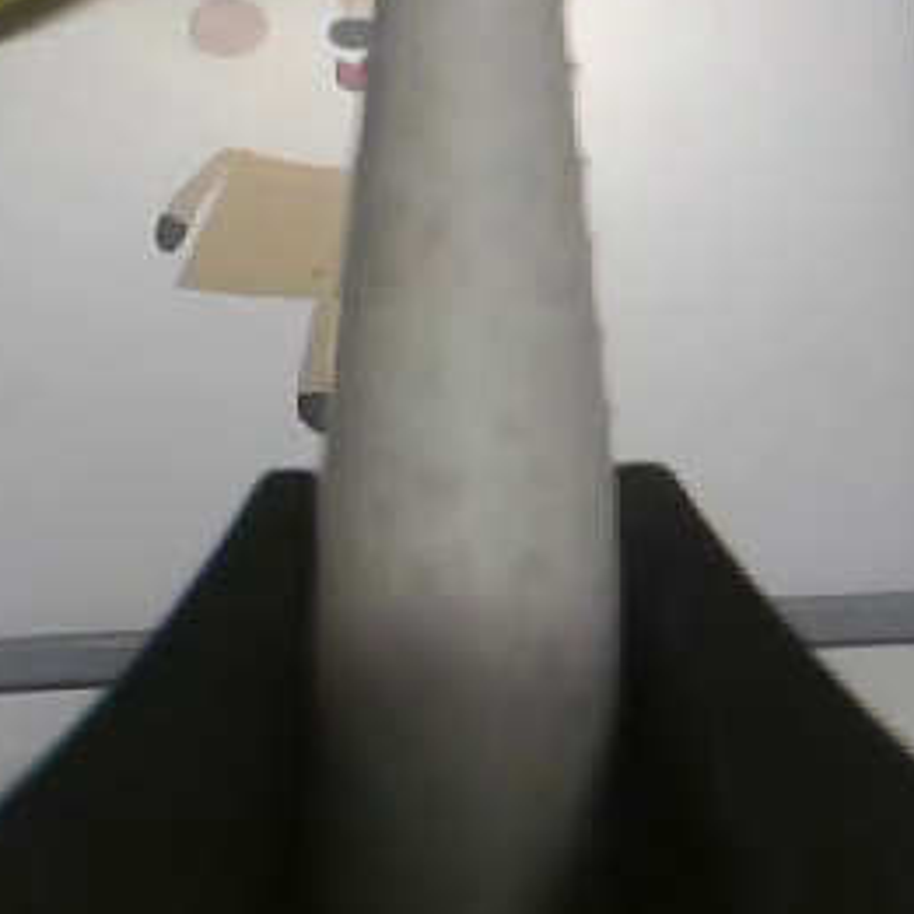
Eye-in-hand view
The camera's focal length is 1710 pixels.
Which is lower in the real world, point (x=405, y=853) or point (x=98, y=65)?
Point (x=98, y=65)
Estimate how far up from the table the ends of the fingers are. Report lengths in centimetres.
17.5cm
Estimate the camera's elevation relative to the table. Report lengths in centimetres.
29.8cm
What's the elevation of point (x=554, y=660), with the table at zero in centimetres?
20.7cm
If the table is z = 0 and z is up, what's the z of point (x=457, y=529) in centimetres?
20.6cm
